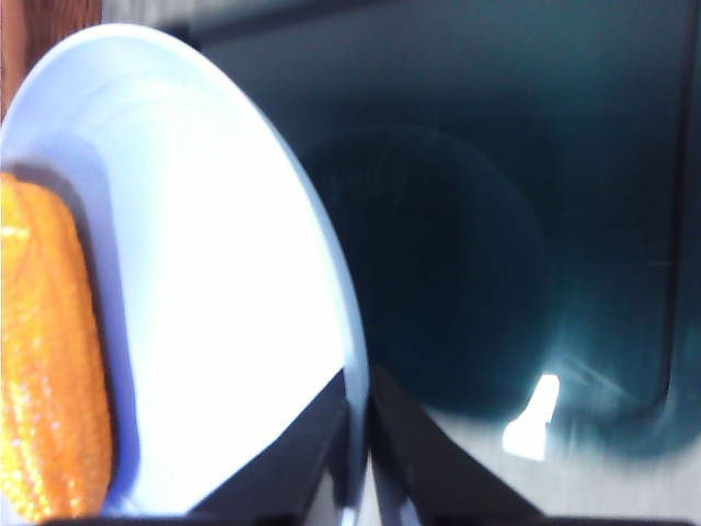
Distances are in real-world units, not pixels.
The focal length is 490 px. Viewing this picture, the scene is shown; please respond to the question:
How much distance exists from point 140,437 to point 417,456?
0.146 m

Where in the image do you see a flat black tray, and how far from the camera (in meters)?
(492, 219), 0.169 meters

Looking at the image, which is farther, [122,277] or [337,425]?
[122,277]

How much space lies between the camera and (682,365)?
140 mm

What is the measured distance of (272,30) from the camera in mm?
218

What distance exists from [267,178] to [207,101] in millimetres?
31

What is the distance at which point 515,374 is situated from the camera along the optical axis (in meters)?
0.168

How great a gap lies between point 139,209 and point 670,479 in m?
0.192

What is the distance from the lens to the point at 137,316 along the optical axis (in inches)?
7.24

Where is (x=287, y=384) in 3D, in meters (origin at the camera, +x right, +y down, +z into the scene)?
(-0.021, 0.036, 0.145)

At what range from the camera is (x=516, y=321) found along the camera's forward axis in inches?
6.56

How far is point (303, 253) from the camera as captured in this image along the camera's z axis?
13.6 cm

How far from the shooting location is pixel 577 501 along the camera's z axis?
162mm

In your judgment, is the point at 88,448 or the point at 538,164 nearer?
the point at 538,164

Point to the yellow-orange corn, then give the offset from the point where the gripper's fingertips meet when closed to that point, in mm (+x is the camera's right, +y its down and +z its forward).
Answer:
(49, 351), offset (-117, 4, 64)

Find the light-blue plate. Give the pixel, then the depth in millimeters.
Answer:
(219, 274), 161 millimeters

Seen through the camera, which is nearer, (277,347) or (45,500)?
(277,347)

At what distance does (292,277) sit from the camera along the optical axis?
140 millimetres

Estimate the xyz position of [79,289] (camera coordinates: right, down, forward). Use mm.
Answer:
(-108, 11, 193)

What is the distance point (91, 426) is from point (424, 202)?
5.99 inches
